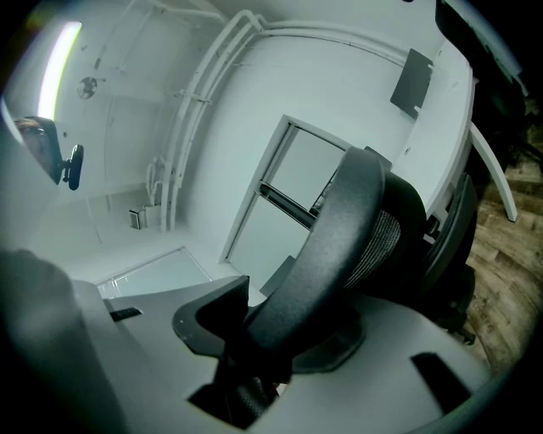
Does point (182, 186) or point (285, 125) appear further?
point (182, 186)

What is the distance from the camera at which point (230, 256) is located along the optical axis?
1.894 m

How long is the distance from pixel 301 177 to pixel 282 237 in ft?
2.225

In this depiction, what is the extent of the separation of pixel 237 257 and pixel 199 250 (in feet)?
2.201

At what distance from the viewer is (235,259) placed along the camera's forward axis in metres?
1.855

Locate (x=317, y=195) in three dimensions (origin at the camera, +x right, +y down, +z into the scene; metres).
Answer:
(0.446, -0.188, 1.185)

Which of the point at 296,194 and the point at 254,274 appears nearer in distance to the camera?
the point at 296,194

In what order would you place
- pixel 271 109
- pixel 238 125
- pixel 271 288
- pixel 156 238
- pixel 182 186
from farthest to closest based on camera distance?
pixel 182 186, pixel 156 238, pixel 271 288, pixel 238 125, pixel 271 109

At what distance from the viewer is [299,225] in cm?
129.1

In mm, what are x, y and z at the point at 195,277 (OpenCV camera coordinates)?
(-1060, 880, 1536)

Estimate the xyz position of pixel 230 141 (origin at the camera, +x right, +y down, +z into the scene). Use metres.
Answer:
(-0.459, -0.828, 1.285)

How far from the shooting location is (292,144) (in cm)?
117.9

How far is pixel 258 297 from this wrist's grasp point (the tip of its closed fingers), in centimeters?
194.0

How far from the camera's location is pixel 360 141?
0.764 meters

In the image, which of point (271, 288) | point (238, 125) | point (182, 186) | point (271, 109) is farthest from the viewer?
point (182, 186)

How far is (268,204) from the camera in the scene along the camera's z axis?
55.21 inches

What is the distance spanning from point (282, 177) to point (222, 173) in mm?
716

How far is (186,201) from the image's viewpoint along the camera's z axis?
1951mm

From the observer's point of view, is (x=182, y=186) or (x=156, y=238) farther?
(x=182, y=186)

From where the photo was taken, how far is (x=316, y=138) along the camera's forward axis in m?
1.067

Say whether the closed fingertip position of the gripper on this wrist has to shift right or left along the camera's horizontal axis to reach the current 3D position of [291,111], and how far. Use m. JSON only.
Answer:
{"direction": "right", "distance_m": 0.182}

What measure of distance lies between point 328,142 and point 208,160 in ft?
4.705

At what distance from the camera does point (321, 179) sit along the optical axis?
1138 millimetres

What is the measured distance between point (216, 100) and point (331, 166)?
1.643m

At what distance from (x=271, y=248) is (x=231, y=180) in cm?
92.1

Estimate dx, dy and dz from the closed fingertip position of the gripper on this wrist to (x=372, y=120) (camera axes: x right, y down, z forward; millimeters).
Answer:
(766, -758, 569)

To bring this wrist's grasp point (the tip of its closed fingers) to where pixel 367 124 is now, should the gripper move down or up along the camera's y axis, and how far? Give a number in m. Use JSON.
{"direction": "up", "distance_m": 0.732}
